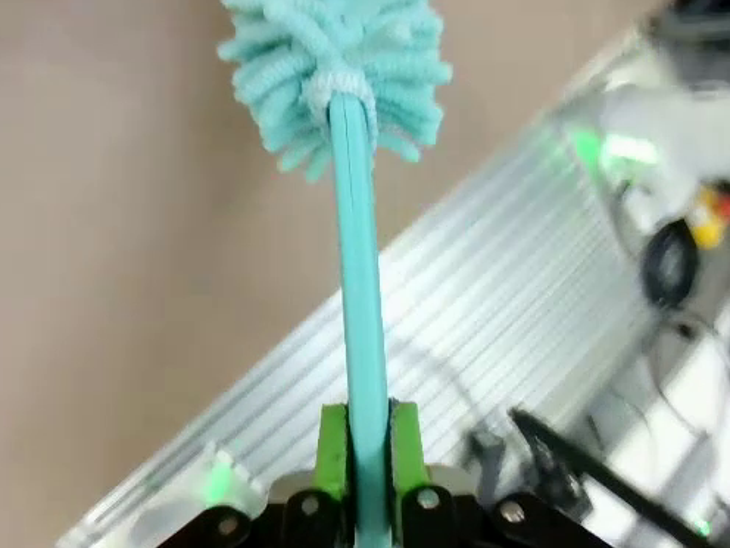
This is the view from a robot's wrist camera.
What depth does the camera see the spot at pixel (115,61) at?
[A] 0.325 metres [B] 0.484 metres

[A] 0.325 metres

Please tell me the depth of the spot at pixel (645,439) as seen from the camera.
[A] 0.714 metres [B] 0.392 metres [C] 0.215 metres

[A] 0.714 metres

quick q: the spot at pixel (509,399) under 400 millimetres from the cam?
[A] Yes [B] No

[B] No

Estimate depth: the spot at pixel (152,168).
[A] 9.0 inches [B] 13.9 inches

[B] 13.9 inches

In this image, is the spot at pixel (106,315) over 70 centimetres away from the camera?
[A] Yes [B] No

[B] No

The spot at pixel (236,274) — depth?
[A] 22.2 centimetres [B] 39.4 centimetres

[B] 39.4 centimetres

